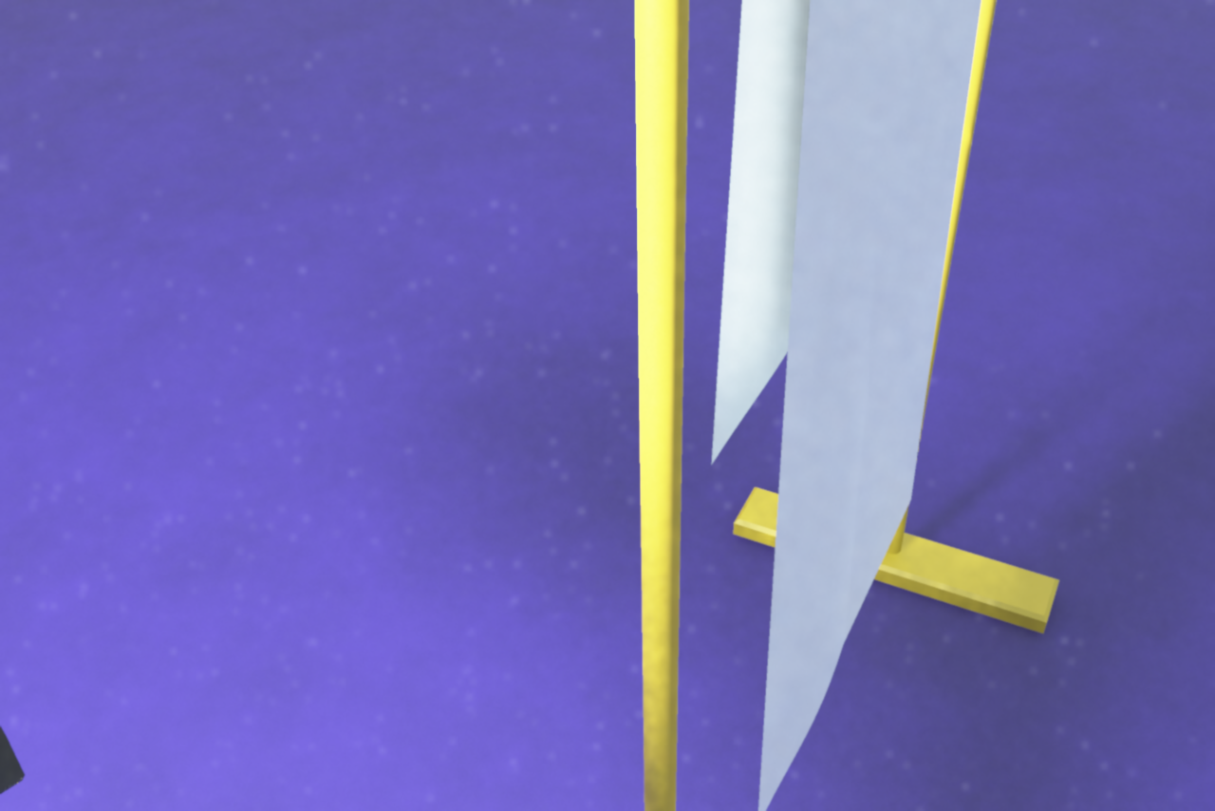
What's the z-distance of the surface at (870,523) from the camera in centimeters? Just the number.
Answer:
48
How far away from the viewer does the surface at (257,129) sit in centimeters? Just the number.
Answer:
104
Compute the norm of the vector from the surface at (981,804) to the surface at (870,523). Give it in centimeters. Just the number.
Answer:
16
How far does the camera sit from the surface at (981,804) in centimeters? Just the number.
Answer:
55
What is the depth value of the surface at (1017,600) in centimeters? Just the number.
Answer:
63
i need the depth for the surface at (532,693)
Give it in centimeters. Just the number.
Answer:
60
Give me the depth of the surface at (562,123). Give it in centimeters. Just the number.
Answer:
104
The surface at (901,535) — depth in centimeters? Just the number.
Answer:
64
